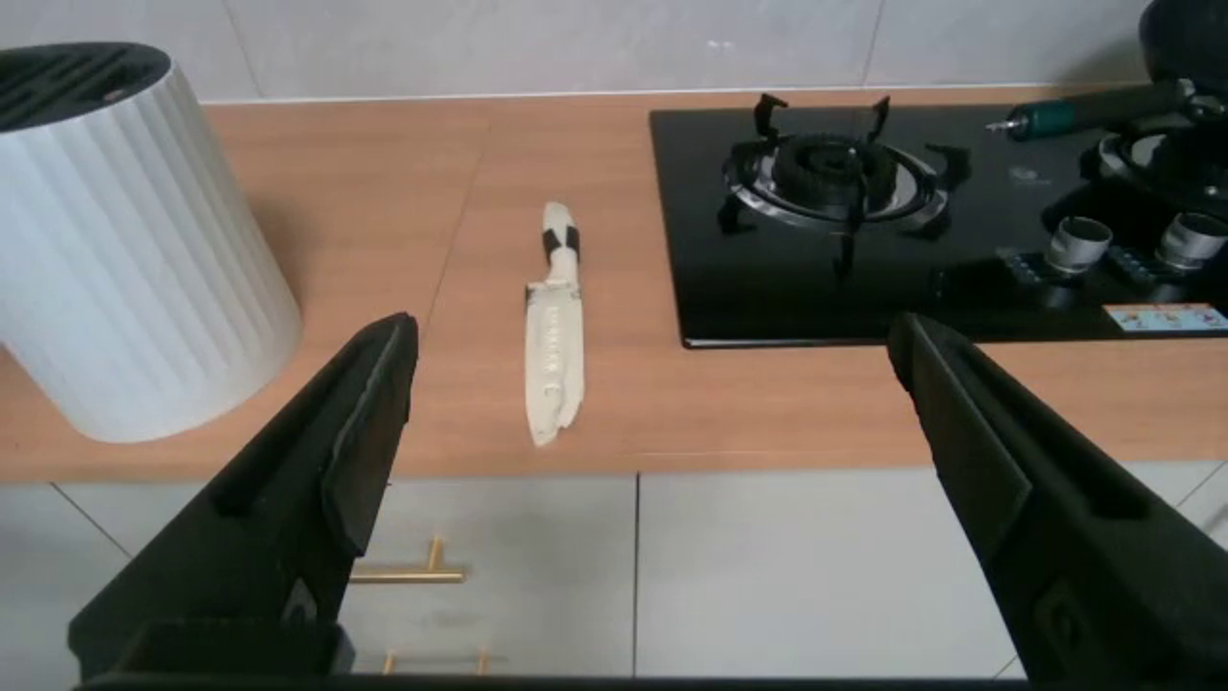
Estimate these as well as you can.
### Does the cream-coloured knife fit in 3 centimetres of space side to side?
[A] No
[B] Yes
A

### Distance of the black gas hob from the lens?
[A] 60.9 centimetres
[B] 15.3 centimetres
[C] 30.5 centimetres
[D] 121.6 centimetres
A

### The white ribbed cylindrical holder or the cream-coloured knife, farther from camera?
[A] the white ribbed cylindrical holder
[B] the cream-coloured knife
B

